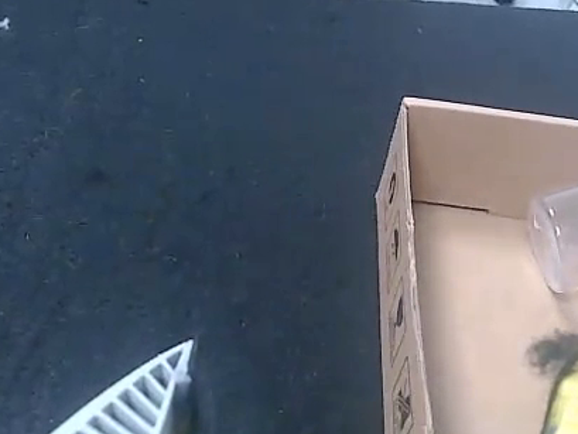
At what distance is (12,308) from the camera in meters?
0.246

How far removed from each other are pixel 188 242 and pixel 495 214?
141 millimetres

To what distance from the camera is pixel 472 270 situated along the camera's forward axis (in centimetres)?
27.6

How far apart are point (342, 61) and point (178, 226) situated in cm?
16.3

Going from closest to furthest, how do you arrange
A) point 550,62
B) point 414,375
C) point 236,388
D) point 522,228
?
1. point 414,375
2. point 236,388
3. point 522,228
4. point 550,62

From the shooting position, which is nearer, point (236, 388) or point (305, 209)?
point (236, 388)

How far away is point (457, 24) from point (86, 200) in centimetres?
26.8

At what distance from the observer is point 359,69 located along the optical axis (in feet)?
1.254

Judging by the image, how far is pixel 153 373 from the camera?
0.115 m

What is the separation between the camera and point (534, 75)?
39.2 centimetres

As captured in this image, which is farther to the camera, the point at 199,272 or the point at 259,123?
the point at 259,123

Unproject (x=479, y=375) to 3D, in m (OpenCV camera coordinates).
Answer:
(0.069, 0.057, 0.231)

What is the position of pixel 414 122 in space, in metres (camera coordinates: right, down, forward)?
(0.052, -0.039, 0.271)

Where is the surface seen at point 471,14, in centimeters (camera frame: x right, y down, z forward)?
(12.0, -13.3, 43.8)

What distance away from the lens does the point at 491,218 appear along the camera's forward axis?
0.299 meters

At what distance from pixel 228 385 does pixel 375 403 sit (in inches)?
2.10

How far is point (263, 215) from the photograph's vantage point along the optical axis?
29.2 centimetres

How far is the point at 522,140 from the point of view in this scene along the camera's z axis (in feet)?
0.888

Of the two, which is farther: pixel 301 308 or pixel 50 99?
pixel 50 99

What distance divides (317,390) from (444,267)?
0.083m

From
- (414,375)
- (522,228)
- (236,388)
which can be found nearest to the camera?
(414,375)

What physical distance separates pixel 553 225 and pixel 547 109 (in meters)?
0.121

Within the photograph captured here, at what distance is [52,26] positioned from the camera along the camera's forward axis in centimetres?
39.1
